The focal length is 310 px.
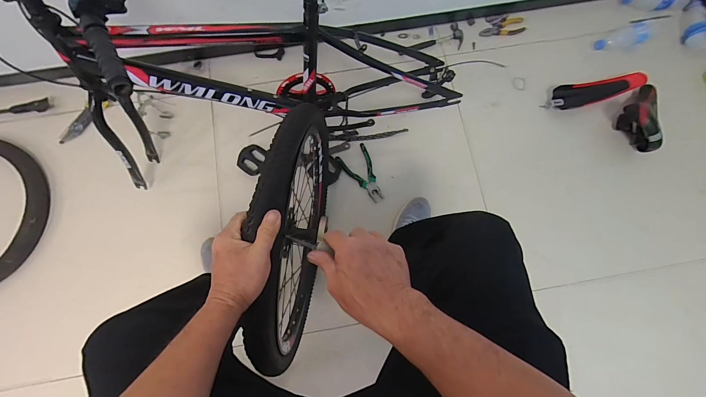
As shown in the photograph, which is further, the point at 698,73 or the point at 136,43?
the point at 698,73

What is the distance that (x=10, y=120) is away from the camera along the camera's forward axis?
98.3cm

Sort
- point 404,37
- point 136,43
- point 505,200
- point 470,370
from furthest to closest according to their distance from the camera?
point 505,200
point 404,37
point 136,43
point 470,370

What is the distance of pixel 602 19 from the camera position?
3.378ft

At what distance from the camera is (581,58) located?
3.316ft

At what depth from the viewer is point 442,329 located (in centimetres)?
29.2

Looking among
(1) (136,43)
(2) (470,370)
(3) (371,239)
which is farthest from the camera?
(1) (136,43)

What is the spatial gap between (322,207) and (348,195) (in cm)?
9.2

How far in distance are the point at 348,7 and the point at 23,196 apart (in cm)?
111.5

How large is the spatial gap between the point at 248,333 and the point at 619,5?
1454mm

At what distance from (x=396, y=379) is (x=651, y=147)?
99.2 centimetres

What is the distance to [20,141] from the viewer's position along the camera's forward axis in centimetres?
98.0

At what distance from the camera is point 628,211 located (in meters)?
0.99

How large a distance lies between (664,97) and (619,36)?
0.24 metres

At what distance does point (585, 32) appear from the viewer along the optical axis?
40.18 inches

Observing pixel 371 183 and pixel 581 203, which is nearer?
pixel 371 183

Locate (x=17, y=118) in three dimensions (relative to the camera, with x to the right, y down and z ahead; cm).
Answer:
(-105.6, -25.3, 98.4)

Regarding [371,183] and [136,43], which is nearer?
[136,43]

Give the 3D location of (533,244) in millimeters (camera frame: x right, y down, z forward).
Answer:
(687, 174, 1189)

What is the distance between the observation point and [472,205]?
3.094 ft

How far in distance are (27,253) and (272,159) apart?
97.7 centimetres

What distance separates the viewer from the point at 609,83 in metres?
0.96

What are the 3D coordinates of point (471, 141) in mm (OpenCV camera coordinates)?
(423, -205, 1121)
